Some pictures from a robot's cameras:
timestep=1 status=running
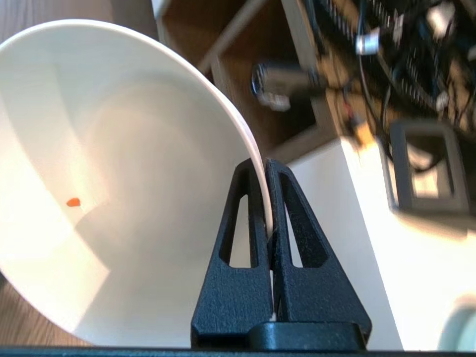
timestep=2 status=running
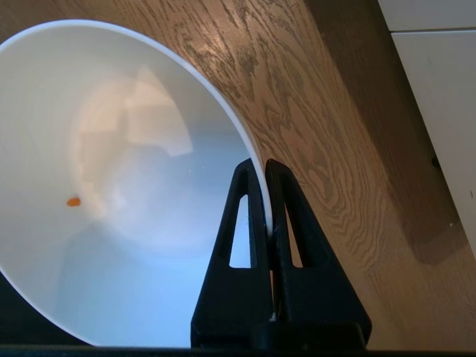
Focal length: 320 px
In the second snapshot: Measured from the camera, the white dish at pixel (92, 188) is 7 in away.
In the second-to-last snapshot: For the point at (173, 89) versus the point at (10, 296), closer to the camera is the point at (173, 89).
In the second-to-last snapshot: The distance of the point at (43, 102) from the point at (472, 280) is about 17 in.
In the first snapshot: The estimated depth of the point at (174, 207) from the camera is 7 in.
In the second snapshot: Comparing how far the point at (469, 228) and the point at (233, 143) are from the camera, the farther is the point at (469, 228).
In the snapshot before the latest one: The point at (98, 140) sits 7 in from the camera.
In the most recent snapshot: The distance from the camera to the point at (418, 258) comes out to 32 in.
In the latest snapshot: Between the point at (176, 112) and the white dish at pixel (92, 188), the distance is 3 in.
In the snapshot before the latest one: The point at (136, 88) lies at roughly 6 in from the camera.
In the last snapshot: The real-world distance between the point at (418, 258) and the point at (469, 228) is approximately 8 in.
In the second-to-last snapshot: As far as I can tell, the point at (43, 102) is 6 in from the camera.
